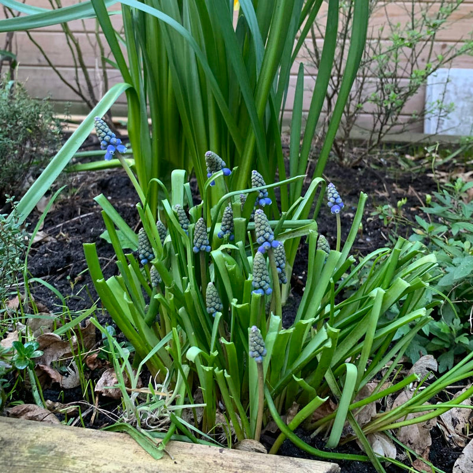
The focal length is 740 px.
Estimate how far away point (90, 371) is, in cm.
91.3
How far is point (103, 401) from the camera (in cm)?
87.2
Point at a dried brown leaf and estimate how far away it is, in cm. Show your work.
Pixel: (32, 413)
Opposite edges: (6, 409), (58, 419)
Span in pixels = sqrt((58 - 6)**2 + (419 - 409)**2) = 53 px
Physical span ~ 5.9 cm
Depth = focal length * physical span / span in pixels = 740 * 5.9 / 53 = 82.4 cm
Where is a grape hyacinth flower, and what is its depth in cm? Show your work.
Pixel: (263, 232)
Opposite edges: (258, 209), (268, 249)
Span in pixels = sqrt((268 - 258)**2 + (249 - 209)**2) = 41 px
Physical span ~ 3.9 cm
Depth = focal length * physical span / span in pixels = 740 * 3.9 / 41 = 70.4 cm
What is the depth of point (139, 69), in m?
1.069
